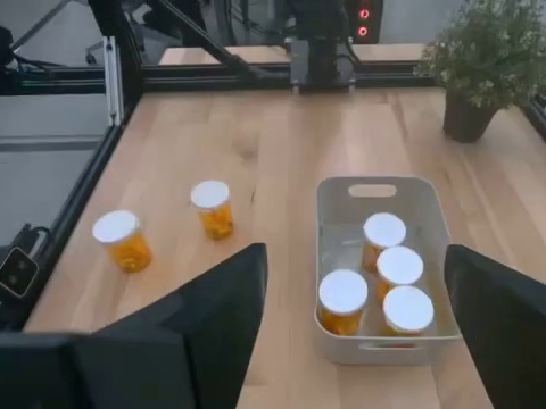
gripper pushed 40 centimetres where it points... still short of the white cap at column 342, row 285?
no
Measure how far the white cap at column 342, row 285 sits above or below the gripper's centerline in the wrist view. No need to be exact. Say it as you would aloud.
down fourteen centimetres
